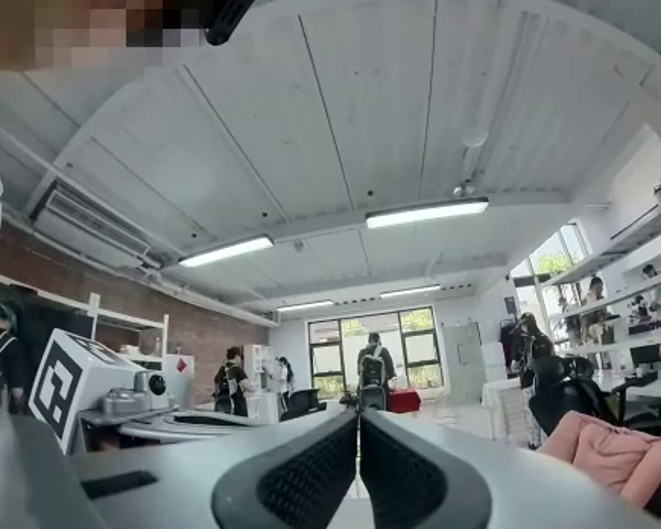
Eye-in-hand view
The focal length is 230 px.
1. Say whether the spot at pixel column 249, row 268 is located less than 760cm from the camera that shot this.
yes
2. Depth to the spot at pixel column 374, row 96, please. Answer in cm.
142cm
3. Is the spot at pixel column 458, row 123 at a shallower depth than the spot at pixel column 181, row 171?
yes
